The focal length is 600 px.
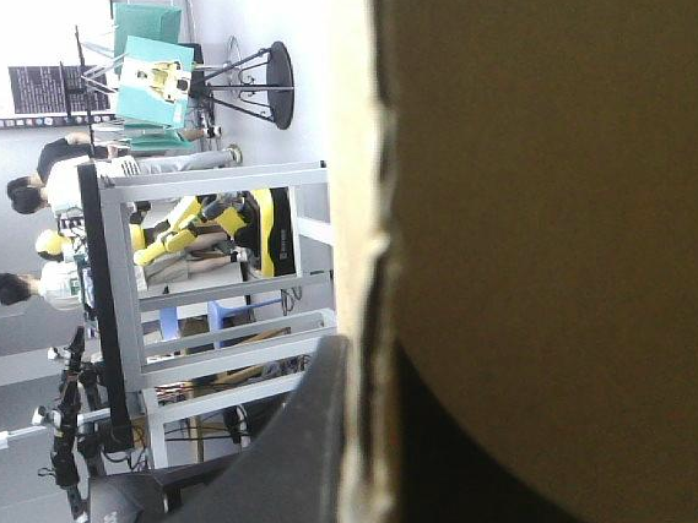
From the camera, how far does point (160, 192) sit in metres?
1.732

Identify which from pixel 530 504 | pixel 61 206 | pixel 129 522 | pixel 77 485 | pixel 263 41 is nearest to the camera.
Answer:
pixel 530 504

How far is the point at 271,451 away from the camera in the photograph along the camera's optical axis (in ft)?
0.259

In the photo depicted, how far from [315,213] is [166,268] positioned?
965 mm

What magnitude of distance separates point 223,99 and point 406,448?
4104 millimetres

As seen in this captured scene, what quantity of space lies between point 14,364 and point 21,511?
1134mm

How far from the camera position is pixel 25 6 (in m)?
3.824

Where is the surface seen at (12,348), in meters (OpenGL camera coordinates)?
(-2.314, -0.594, -4.305)

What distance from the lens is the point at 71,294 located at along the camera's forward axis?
213.0 centimetres

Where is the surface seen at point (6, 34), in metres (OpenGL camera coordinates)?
(-2.171, 1.445, -3.824)

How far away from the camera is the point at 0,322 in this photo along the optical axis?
4226 mm

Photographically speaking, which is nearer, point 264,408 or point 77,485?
point 77,485

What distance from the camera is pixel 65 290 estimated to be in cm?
213.7

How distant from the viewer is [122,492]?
1.556 meters

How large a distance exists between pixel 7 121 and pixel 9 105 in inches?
4.14

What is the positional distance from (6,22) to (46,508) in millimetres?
2930

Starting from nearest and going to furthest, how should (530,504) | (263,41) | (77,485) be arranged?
(530,504)
(77,485)
(263,41)

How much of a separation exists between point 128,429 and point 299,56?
5.931ft

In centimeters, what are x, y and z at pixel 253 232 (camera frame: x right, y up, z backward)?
(-55.5, 17.2, -352.0)

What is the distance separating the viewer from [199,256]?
11.952 feet

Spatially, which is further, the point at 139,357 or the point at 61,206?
the point at 61,206

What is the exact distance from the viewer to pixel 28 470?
3613 mm
